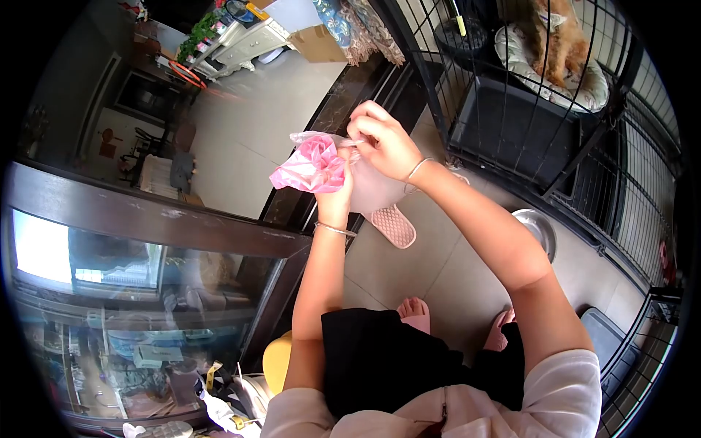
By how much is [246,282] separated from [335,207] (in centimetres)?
86.4

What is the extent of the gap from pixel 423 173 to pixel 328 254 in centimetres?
16.8

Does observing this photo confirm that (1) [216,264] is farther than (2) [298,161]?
Yes

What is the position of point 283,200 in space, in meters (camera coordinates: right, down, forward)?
(-0.271, -0.104, 0.899)

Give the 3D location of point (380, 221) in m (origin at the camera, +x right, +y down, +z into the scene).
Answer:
(0.094, -0.013, 0.678)

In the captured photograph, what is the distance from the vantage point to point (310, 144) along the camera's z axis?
0.286 metres

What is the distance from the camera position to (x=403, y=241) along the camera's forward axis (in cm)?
66.2

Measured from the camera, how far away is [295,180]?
0.970 ft

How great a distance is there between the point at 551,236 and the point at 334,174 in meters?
0.572

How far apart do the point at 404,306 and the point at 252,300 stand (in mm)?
687

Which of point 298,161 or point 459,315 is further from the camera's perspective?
point 459,315

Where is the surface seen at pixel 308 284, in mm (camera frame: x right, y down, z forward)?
(-60, 87, 322)

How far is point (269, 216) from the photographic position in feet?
3.063

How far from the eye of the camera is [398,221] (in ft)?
2.192

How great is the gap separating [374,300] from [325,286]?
1.371ft

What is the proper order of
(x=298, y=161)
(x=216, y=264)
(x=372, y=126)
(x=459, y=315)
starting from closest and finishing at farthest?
1. (x=372, y=126)
2. (x=298, y=161)
3. (x=459, y=315)
4. (x=216, y=264)

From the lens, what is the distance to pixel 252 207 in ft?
3.313

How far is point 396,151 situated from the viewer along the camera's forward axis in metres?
0.262

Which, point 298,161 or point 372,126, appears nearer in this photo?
point 372,126

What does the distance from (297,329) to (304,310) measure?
39 mm

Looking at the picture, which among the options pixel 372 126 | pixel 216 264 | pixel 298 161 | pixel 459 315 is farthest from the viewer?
pixel 216 264

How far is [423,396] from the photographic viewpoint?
8.61 inches

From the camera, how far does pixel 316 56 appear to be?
910 mm
